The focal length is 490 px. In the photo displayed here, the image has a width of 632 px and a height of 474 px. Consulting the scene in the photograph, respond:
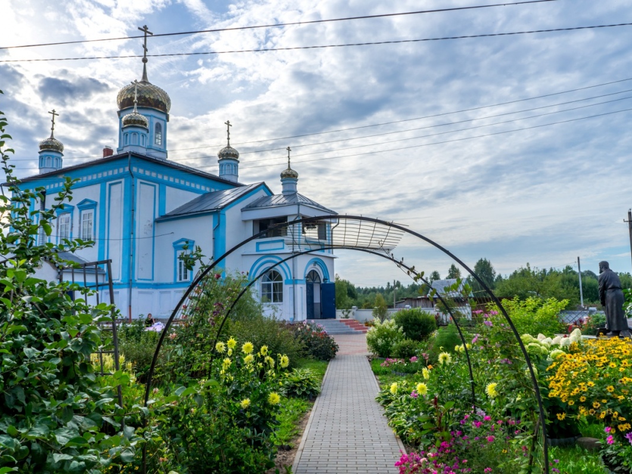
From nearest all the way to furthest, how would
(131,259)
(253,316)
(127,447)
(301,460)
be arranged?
(127,447), (301,460), (253,316), (131,259)

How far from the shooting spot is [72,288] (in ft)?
9.37

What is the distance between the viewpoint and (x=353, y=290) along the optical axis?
59677 millimetres

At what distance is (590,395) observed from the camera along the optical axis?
4.70 metres

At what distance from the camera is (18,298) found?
254 cm

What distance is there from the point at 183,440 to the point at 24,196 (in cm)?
243

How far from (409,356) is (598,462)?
8504 mm

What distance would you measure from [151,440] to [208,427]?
1869 mm

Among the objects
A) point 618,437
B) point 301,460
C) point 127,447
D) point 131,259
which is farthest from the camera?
point 131,259

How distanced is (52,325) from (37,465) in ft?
2.42

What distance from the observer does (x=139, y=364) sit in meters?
9.68

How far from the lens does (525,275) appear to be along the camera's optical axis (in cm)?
3818

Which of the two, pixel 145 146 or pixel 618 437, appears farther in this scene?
pixel 145 146

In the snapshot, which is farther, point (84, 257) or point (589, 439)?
point (84, 257)

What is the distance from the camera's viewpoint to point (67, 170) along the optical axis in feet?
86.9

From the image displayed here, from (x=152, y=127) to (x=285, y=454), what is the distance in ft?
86.2

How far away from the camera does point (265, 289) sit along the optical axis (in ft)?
79.7

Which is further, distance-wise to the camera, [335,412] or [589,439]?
[335,412]

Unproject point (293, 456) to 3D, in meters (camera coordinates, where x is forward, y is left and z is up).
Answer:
(5.81, 0.27, -2.62)

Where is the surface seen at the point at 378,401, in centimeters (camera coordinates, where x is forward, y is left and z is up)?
(868, -111, -291)

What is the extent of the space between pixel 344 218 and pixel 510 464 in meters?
2.53

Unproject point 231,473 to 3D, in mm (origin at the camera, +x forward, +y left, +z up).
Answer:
(4456, 775, -2168)

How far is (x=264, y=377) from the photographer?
19.6 ft
